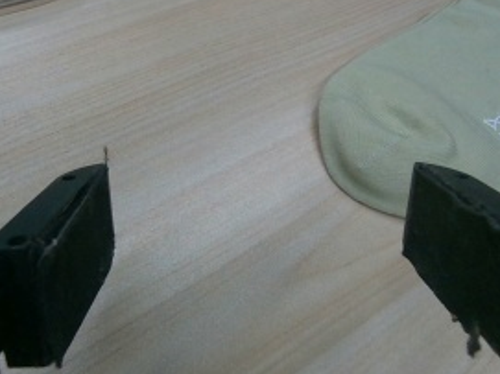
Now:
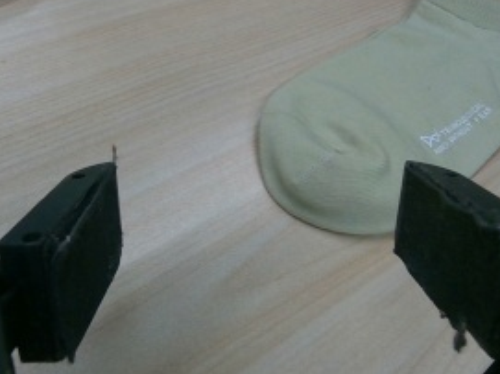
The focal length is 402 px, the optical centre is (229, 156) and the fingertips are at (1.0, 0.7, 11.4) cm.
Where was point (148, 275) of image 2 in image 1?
[218, 261]
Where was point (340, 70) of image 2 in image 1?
[395, 55]
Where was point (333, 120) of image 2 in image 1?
[393, 104]
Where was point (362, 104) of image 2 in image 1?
[421, 87]
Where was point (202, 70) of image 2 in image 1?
[255, 58]
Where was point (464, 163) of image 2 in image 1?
out of view
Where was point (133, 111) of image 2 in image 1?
[190, 100]
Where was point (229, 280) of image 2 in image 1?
[299, 266]
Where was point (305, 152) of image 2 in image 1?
[369, 136]
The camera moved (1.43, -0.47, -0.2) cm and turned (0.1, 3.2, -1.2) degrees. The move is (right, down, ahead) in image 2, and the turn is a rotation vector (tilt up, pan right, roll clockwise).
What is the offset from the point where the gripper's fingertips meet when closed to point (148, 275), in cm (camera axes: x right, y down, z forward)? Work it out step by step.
In image 1: (218, 261)
Lens distortion: small
With the camera's turn undone = (218, 261) rotated by (-0.1, -3.2, 1.2) degrees = (193, 262)
Disparity in x = 193 - 148 = 45 px
Pixels from centre = 193 - 229 = -36 px
Depth = (focal length · move right - pixels from centre · move ahead) / disparity = (402 · 1.43 - (-36) · (-0.2)) / 45 = (574.86 - 7.2) / 45 = 567.66 / 45 = 12.6 cm
Right of the camera = (x - centre x) · depth / focal length = (148 - 229) · 12.6 / 402 = -2.5 cm
Down from the camera = (y - centre y) · depth / focal length = (275 - 156) · 12.6 / 402 = 3.7 cm
From the fingertips = (right, down, depth) - fingertips = (-2.5, 3.7, 12.6) - (1.0, 0.7, 11.4) = (-3.5, 3.0, 1.2) cm
Is that point where the fingertips would close? no
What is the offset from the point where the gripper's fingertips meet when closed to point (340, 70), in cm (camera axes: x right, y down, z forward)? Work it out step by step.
In image 1: (395, 55)
Lens distortion: small
With the camera's turn undone = (395, 55) rotated by (-0.1, -3.2, 1.2) degrees = (371, 61)
Disparity in x = 371 - 340 = 31 px
Pixels from centre = 371 - 229 = 142 px
Depth = (focal length · move right - pixels from centre · move ahead) / disparity = (402 · 1.43 - 142 · (-0.2)) / 31 = (574.86 - (-28.4)) / 31 = 603.26 / 31 = 19.5 cm
Right of the camera = (x - centre x) · depth / focal length = (340 - 229) · 19.5 / 402 = 5.4 cm
Down from the camera = (y - centre y) · depth / focal length = (70 - 156) · 19.5 / 402 = -4.2 cm
From the fingertips = (right, down, depth) - fingertips = (5.4, -4.2, 19.5) - (1.0, 0.7, 11.4) = (4.4, -4.9, 8.1) cm
Is that point where the fingertips would close? no
